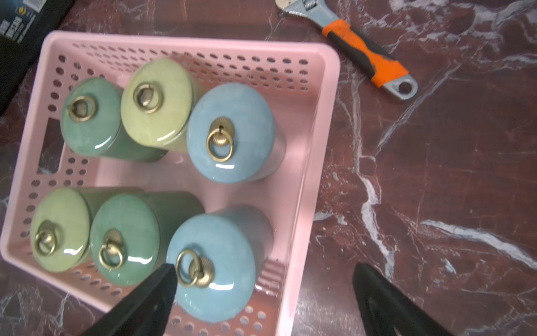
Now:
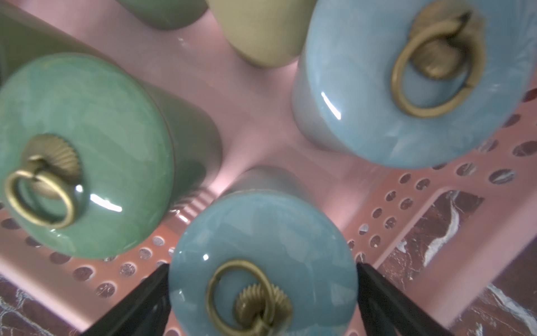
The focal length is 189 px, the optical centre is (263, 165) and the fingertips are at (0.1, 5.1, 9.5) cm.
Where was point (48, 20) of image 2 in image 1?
[108, 182]
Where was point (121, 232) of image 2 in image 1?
[141, 266]
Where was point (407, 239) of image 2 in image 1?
[343, 213]
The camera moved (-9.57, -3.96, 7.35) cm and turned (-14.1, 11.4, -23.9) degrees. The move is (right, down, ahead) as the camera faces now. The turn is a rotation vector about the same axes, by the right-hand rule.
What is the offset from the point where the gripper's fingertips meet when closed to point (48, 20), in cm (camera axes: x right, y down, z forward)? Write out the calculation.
In image 1: (108, 182)
Lens distortion: small, but non-square pixels can throw off triangulation
Estimated depth ≈ 15.2 cm
Right of the camera ≈ -17.4 cm
Down from the camera ≈ -10.9 cm
Offset = (right, down, depth) − fingertips = (-17.4, -10.9, 15.2) − (0.1, 5.1, 9.5) = (-17.5, -16.0, 5.7) cm
Is that point where the fingertips would close? no
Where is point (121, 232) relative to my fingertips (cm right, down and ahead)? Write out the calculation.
In image 1: (141, 266)
Lens distortion: small, but non-square pixels can throw off triangulation
Estimated depth ≈ 7.6 cm
Right of the camera ≈ -5.7 cm
Down from the camera ≈ 2.5 cm
Offset = (right, down, depth) − fingertips = (-5.7, 2.5, 7.6) − (0.1, 5.1, 9.5) = (-5.8, -2.6, -1.9) cm
Is that point where the fingertips would close? no
